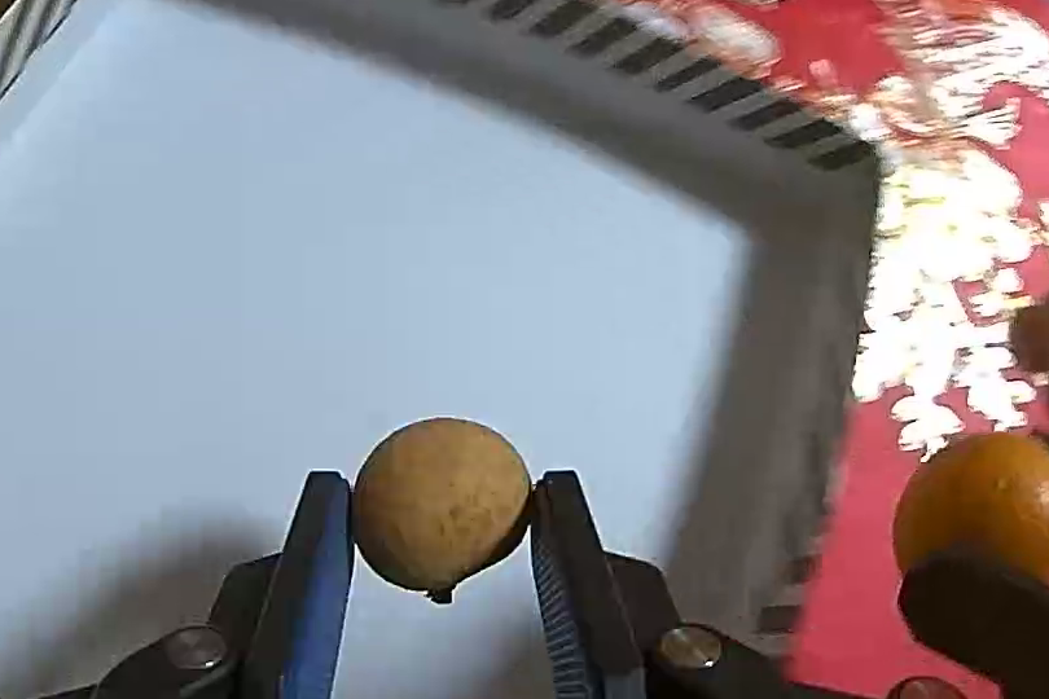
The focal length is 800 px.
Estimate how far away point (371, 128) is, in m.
0.209
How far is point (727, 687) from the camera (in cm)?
6.8
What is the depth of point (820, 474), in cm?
15.3
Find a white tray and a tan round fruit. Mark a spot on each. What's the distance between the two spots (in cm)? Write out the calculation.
White tray: pixel (316, 185), depth ≈ 20.1 cm
Tan round fruit: pixel (438, 489), depth ≈ 10.8 cm
Difference across the image ≈ 6.3 cm
Depth difference = 20.1 - 10.8 = 9.3 cm
Distance = √(difference across the image² + depth difference²) = √(6.3² + 9.3²) = 11.2 cm
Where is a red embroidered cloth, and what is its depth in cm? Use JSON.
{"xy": [1035, 162], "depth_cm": 24.2}
